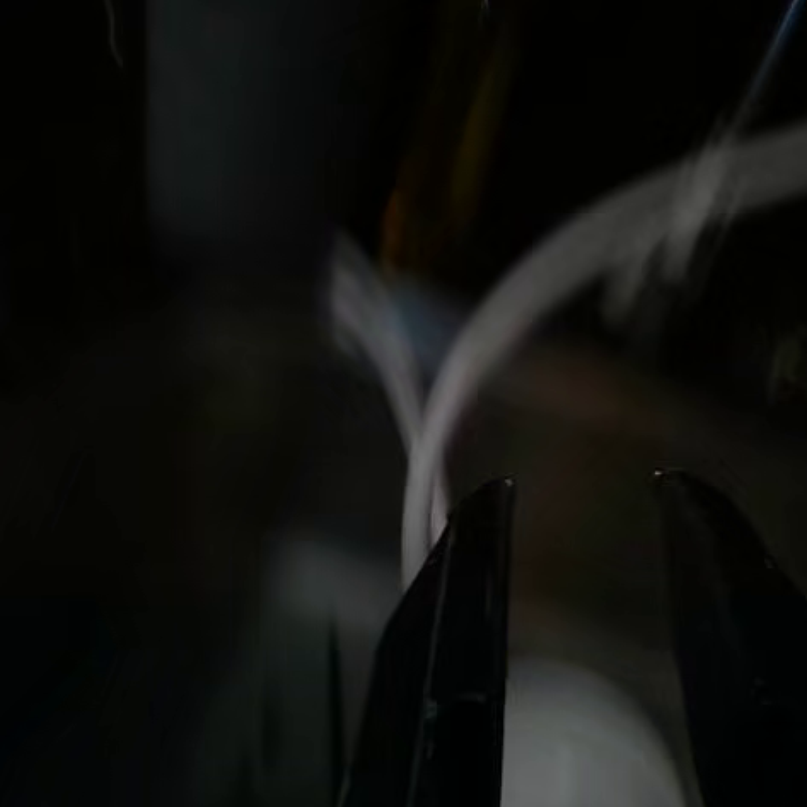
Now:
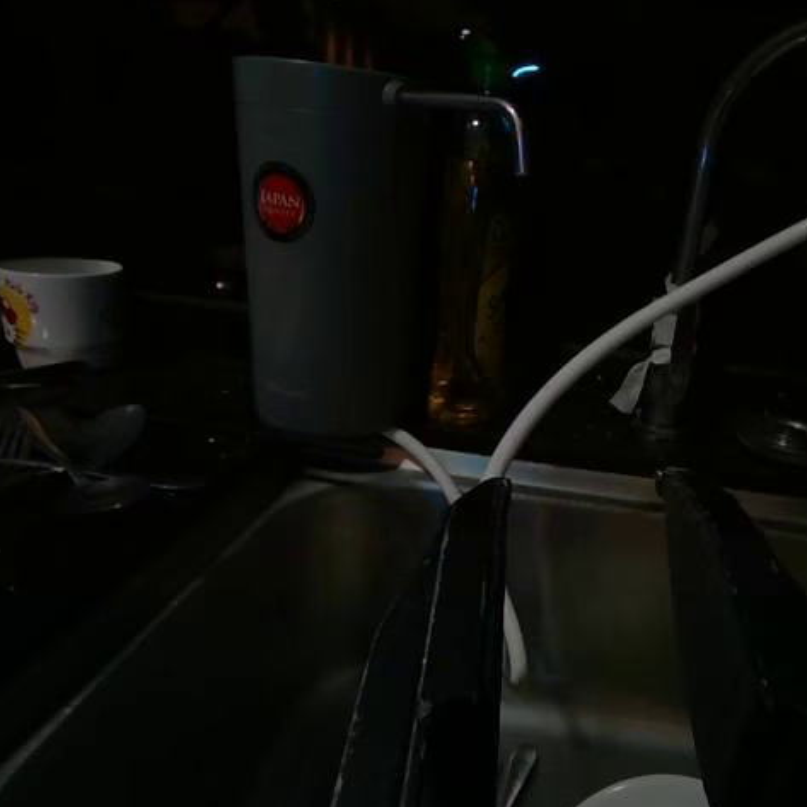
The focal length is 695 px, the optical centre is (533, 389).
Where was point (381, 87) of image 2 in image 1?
out of view
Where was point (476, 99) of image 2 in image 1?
out of view
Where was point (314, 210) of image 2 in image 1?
out of view
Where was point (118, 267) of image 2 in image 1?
out of view
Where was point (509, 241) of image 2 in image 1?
[528, 80]
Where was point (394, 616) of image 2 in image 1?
on the gripper
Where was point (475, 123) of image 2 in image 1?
out of view
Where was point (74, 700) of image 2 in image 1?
out of view
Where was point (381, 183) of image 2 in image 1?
out of view
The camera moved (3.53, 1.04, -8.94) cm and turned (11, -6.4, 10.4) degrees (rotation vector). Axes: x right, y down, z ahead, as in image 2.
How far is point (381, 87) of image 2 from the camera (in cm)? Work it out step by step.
In image 1: out of view, so can't triangulate
Depth ~ 41.7 cm
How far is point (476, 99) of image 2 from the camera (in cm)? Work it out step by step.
In image 1: out of view, so can't triangulate
Depth ~ 39.3 cm
